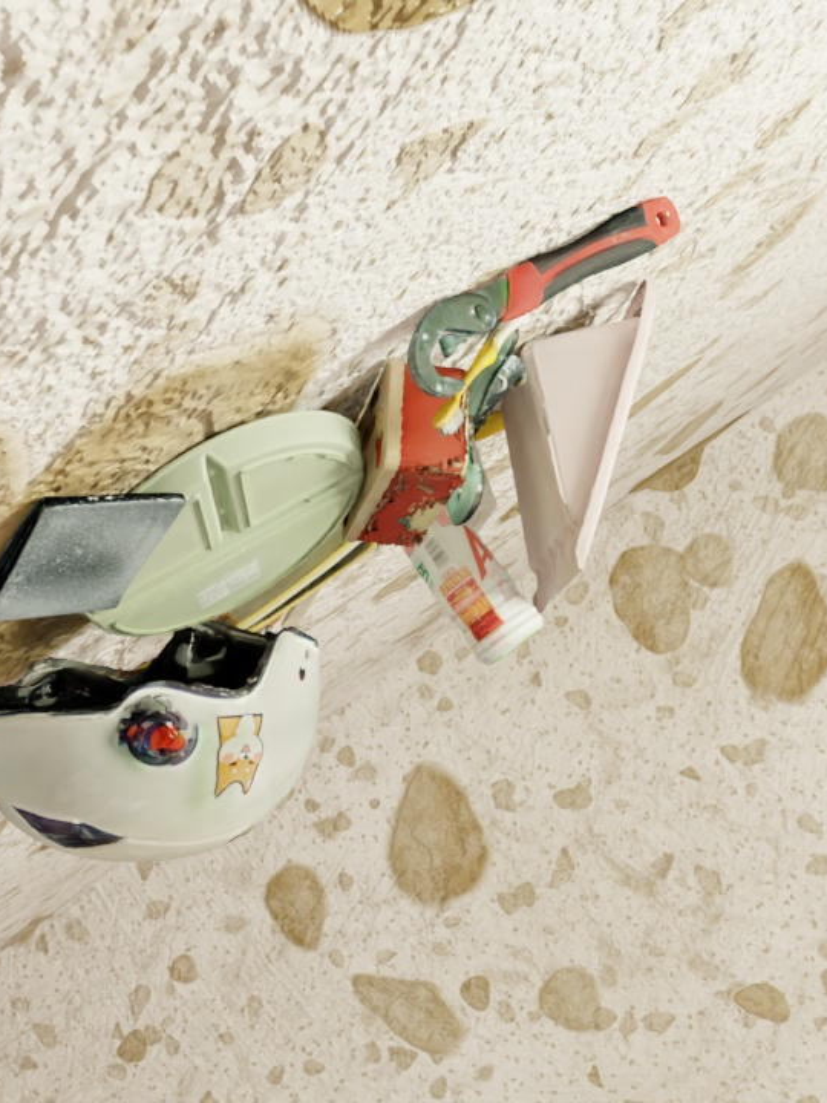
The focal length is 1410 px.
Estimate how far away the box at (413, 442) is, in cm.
101.9
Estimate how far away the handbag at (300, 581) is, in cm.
125.2
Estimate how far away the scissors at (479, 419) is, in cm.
105.4
